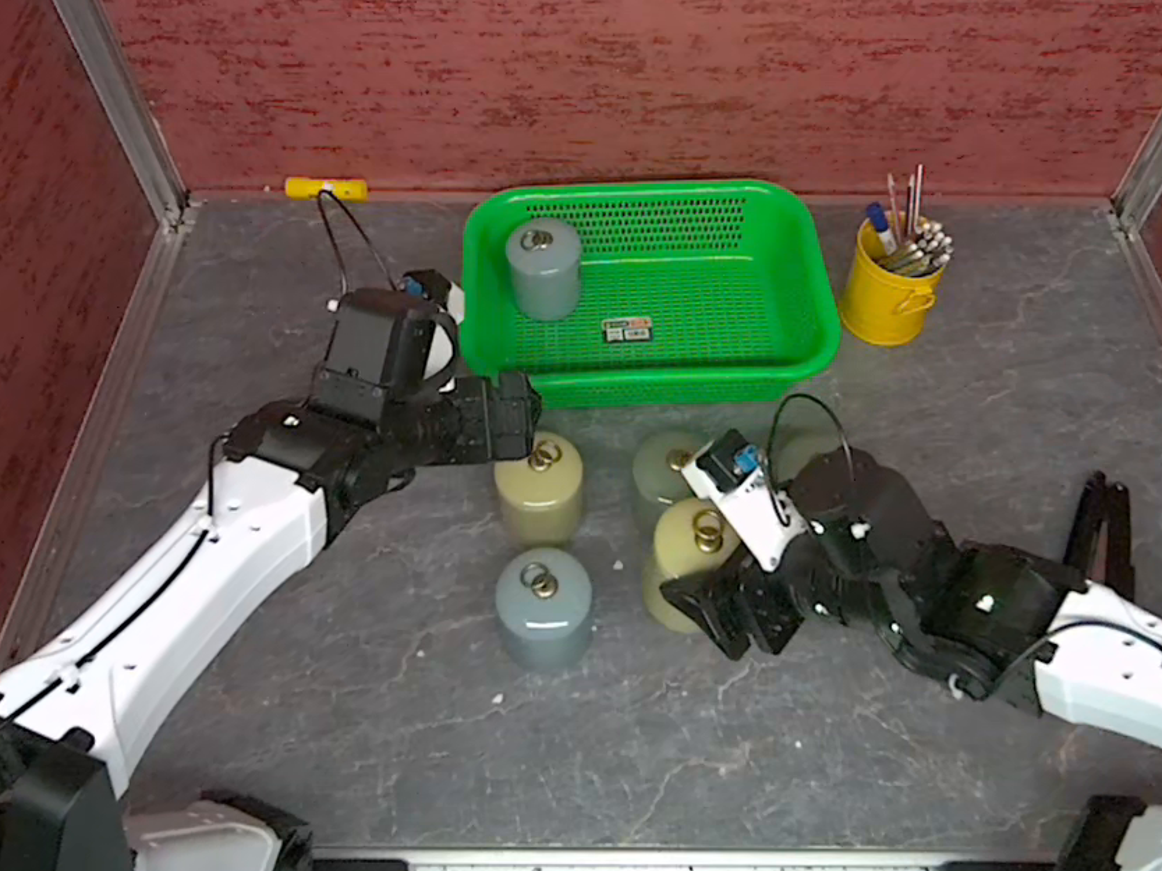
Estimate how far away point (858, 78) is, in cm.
113.0
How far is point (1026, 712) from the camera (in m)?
0.564
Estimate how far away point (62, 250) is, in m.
1.037
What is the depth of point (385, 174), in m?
1.249
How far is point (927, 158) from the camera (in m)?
1.223
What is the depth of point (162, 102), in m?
1.167
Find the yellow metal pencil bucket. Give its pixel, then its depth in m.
(886, 305), 1.048 m
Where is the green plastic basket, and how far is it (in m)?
(695, 293), 1.144 m
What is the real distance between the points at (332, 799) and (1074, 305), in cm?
91.1
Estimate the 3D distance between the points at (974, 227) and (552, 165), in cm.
51.6
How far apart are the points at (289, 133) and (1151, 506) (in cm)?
101.6
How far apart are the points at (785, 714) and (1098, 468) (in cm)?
40.5
